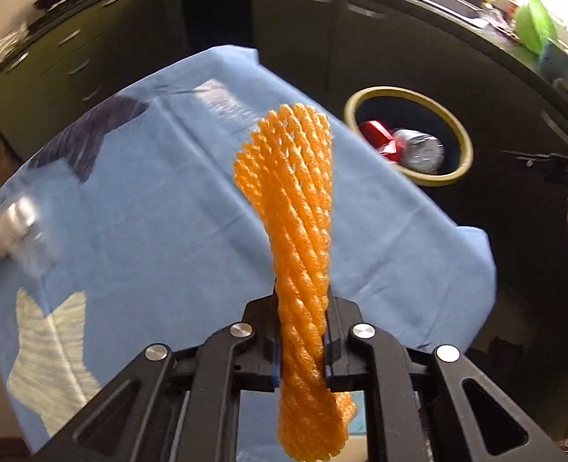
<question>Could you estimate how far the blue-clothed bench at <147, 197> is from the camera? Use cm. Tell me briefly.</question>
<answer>Depth: 28cm.</answer>
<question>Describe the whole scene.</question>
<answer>A black jointed gripper holds a long, bumpy orange object over a surface draped in blue cloth. Beyond the cloth, a round container with a yellowish rim holds a red item and a clear or silvery one. Dark cabinets with drawer handles stand in the background, and a pale star-like shape is at the lower left.</answer>
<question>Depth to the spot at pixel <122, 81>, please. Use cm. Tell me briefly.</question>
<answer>Estimated at 136cm.</answer>
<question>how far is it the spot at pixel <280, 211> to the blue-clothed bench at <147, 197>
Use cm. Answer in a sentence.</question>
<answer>It's about 25cm.</answer>
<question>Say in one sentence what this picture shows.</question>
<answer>A dark gripper holds a textured orange object above a surface covered with a blue cloth.</answer>
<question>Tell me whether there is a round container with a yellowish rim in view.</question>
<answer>Yes, there is a round container with a yellowish rim.</answer>
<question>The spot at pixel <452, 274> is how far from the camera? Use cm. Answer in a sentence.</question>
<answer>The camera is 24cm from the spot at pixel <452, 274>.</answer>
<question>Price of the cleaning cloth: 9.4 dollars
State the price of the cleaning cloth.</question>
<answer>9.4 dollars</answer>
